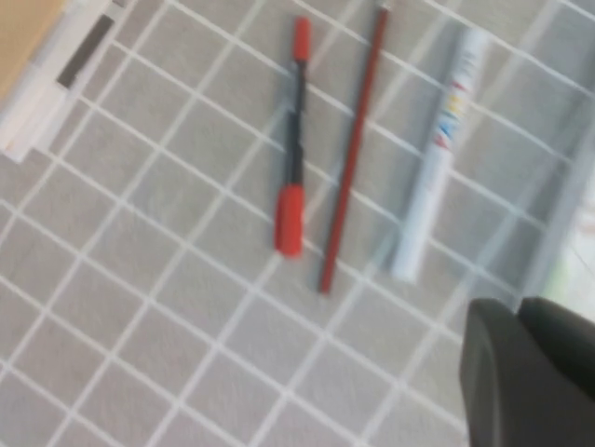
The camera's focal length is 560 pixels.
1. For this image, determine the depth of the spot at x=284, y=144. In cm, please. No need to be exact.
33 cm
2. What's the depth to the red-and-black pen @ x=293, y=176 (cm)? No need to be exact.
32 cm
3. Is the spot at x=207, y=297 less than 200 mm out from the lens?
no
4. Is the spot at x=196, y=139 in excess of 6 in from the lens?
yes
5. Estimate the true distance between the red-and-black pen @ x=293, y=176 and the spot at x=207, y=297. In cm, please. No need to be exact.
9 cm
